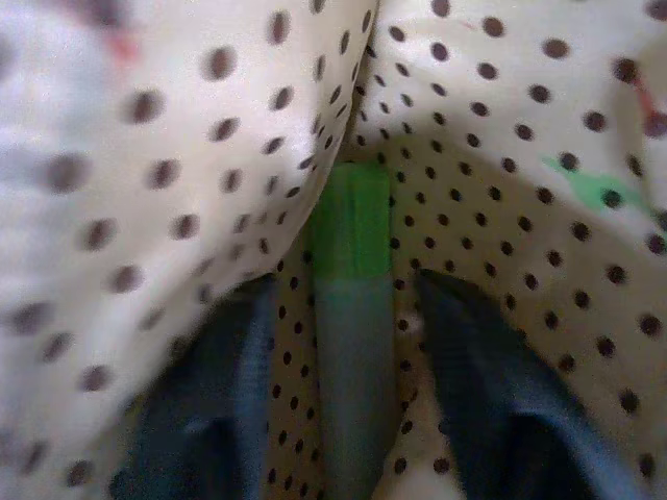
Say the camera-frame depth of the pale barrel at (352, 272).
I'd say 0.125 m.
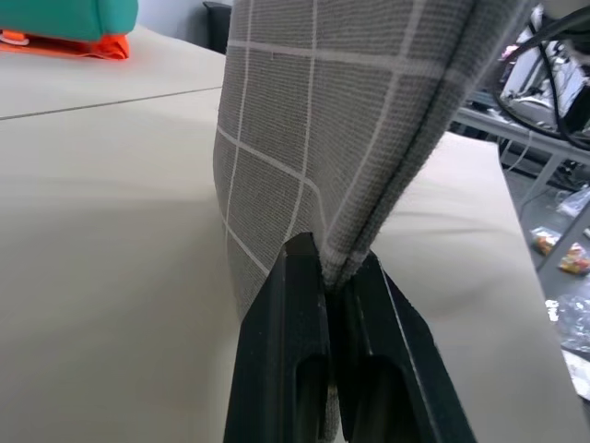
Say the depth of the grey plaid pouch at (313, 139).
I'd say 0.096 m.
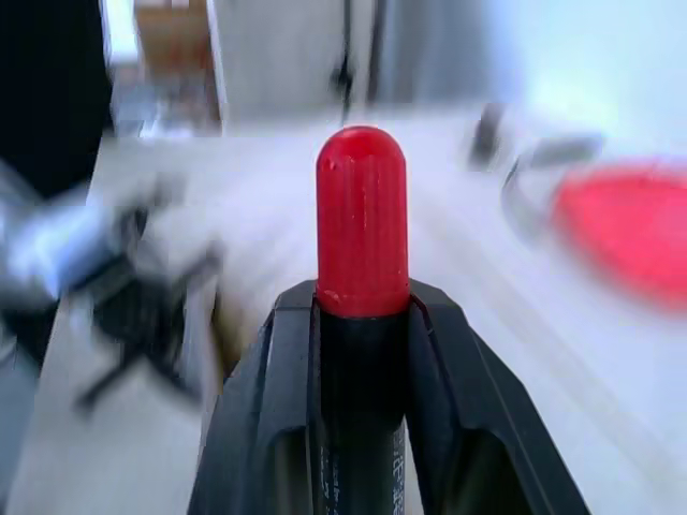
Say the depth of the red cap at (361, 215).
I'd say 0.076 m.
